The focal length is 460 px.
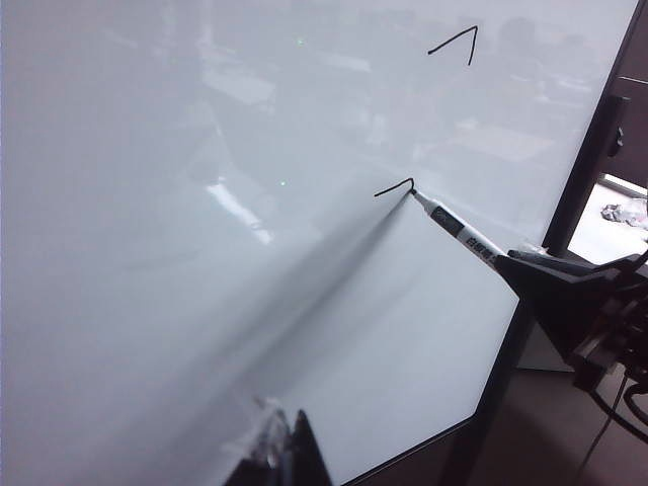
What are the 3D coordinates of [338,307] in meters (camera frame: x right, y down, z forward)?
(0.005, 0.056, 0.411)

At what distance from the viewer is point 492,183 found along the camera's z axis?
1.515ft

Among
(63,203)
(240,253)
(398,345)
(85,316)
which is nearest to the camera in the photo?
(63,203)

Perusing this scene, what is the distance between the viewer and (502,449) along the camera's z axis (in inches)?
60.54

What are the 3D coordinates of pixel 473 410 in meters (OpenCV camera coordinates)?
(0.216, 0.256, 0.710)

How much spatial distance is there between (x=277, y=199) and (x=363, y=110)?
89 mm

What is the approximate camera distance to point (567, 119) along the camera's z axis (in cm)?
48.8

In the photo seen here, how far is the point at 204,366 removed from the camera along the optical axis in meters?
0.35

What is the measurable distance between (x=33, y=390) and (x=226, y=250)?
139mm

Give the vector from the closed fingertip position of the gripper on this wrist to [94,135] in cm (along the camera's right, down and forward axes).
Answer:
(-11.0, -9.3, 13.7)

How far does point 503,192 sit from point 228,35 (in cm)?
33.5

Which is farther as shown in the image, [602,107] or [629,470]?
[629,470]

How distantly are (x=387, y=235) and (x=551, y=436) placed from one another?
1.55m

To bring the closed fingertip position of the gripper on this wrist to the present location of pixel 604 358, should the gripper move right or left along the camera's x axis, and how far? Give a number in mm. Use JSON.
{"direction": "right", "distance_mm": 156}

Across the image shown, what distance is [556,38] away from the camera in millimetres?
419

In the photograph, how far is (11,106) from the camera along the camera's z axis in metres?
0.21

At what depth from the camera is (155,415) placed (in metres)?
0.34

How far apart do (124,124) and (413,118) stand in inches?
8.44

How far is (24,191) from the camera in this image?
0.23 m

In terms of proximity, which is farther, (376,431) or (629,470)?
(629,470)

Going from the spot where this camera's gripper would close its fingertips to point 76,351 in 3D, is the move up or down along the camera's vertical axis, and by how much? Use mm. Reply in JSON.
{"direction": "down", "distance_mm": 27}

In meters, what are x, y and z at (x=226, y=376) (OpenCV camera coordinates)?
(-0.084, 0.105, 0.365)

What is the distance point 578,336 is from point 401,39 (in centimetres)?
22.8

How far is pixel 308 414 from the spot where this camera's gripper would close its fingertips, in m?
0.39

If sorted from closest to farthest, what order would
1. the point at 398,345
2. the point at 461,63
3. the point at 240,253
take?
the point at 240,253 → the point at 461,63 → the point at 398,345

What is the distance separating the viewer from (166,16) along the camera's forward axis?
0.23 meters

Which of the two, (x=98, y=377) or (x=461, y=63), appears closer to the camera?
(x=98, y=377)
